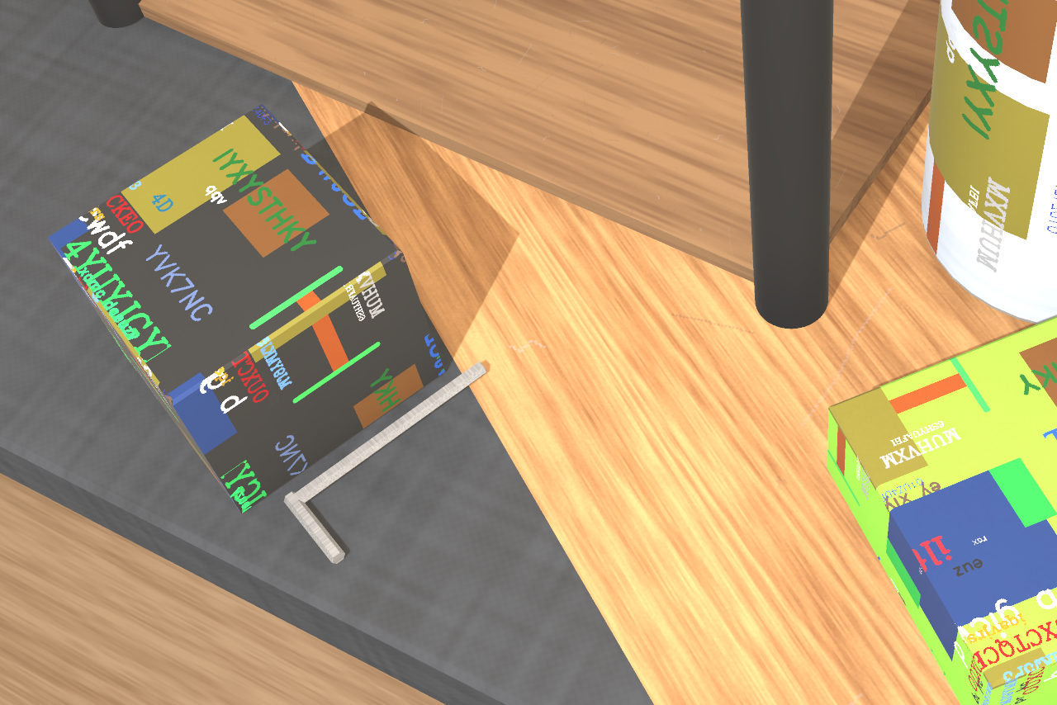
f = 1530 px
Could you estimate how far the spot at (901,347) is from the camera? 0.373 meters
Tell me how far into the scene the spot at (1010,579) sits, measured from the camera. 0.305 meters
What's the difference between how far the spot at (135,68) is and how far the spot at (920,363) is from the camera? 0.102 meters
Depth estimate for the hex key near (364,453), please. 0.376 meters
Would you say the spot at (856,192) lies more than 0.7 meters from where the camera is? Answer yes or no. no
Given the spot at (362,29) and the box near (254,303), return the one closer to the camera. the box near (254,303)
Please give distance of the hex key near (364,453) from the spot at (856,192). 0.143 meters
